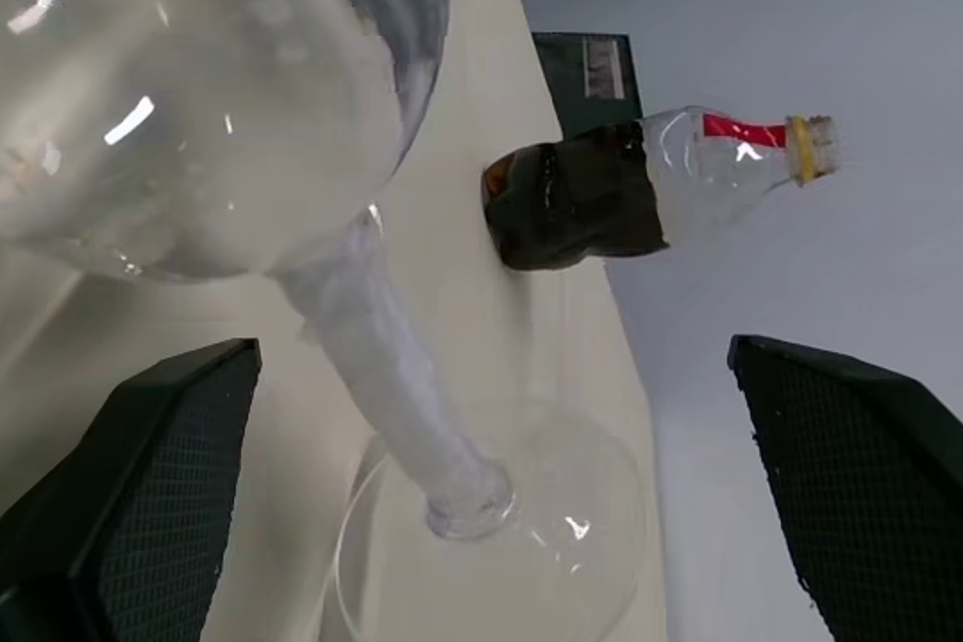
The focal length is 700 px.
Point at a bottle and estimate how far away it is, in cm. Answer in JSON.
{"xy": [622, 190], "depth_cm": 31.9}
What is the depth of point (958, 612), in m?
0.060
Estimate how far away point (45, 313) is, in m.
0.102
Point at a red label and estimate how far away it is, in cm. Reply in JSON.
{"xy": [717, 127], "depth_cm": 30.8}
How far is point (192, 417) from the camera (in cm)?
7.6
